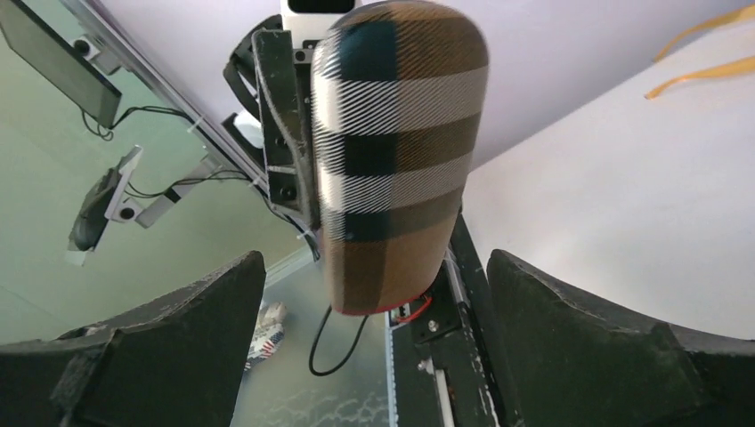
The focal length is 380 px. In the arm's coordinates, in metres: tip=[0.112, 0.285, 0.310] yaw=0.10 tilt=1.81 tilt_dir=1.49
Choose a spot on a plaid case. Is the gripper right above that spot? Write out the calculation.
Plaid case: at (400, 61)
Going straight down, the gripper lands at: (376, 257)
Offset right in the picture: about 0.048 m
Offset up in the picture: about 0.001 m
Picture right, in the arm's axes = (cos(yaw), sin(yaw)) = (cos(0.10), sin(0.10)) = (0.995, 0.100)
Picture up, in the arm's axes = (-sin(yaw), cos(yaw)) = (-0.100, 0.995)
Move = offset right * picture right + offset up * picture up = 0.048 * (0.995, 0.100) + 0.001 * (-0.100, 0.995) = (0.048, 0.006) m
New position = tip + move = (0.112, 0.285) + (0.048, 0.006) = (0.160, 0.291) m
Distance to move = sqrt(0.048^2 + 0.006^2) = 0.048 m
Lined up (within 0.02 m)? 0.048 >= 0.02, so no
